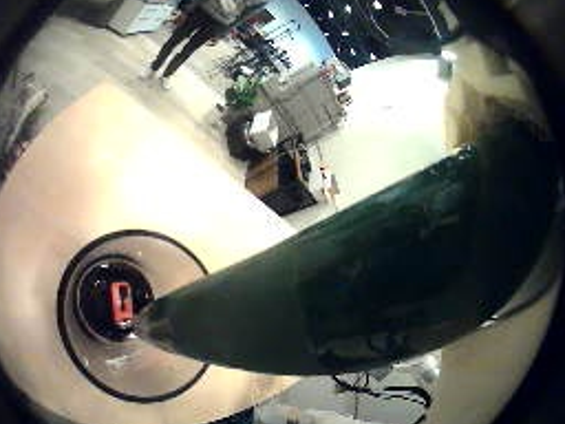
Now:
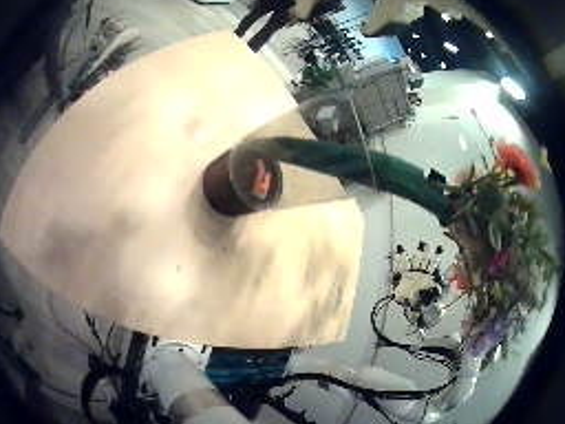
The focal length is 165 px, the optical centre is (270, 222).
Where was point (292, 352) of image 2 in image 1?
[255, 407]
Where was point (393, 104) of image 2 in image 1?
[323, 109]
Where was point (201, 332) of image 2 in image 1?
out of view
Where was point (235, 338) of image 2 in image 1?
[177, 423]
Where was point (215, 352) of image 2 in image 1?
out of view
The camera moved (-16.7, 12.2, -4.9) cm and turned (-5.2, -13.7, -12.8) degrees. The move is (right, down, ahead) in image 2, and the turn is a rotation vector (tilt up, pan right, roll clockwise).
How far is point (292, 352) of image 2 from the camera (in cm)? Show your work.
In image 1: (255, 407)
Lens distortion: too large to triangulate
Estimated depth ~ 47.7 cm
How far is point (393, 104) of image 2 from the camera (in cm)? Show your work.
In image 1: (323, 109)
Lens distortion: too large to triangulate
Estimated depth ~ 141.1 cm
